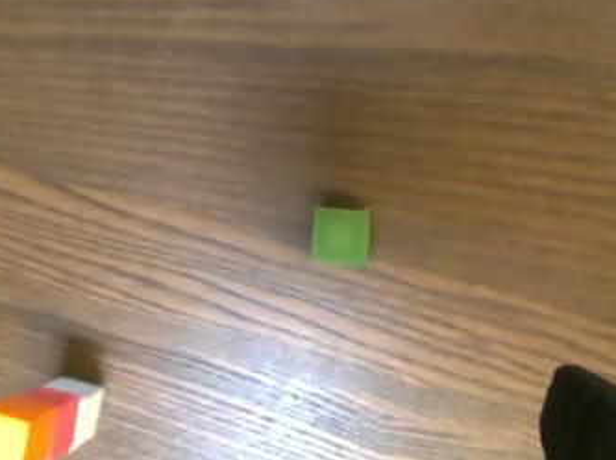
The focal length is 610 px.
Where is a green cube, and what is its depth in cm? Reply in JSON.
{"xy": [343, 233], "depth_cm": 29.0}
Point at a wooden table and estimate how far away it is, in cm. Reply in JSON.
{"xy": [542, 21], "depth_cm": 30.7}
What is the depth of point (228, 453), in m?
0.314
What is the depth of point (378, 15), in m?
0.321
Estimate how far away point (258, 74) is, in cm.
32.9
